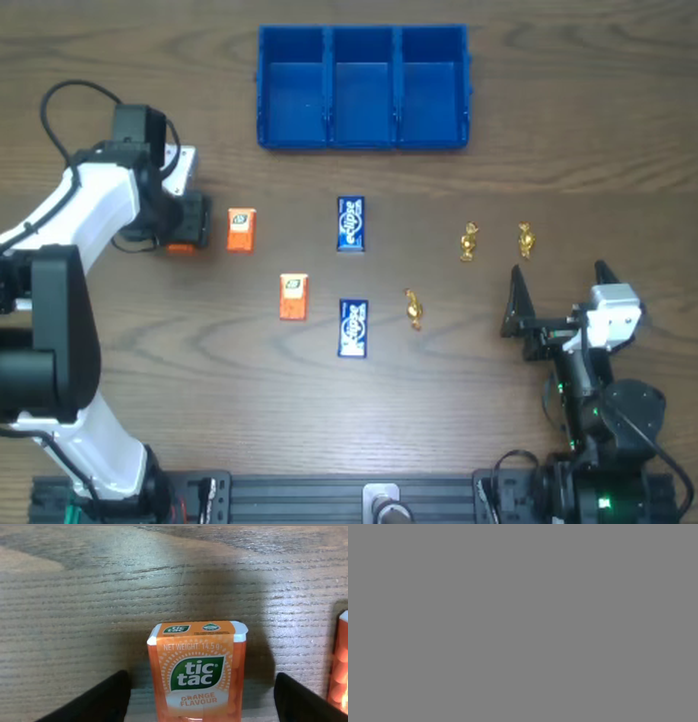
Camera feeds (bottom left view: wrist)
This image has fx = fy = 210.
Q1. How much up or down, in tool terms, separates the jaws' aim from the orange rectangular plastic mint box near (197, 672), in millimetres?
A1. Up by 17 millimetres

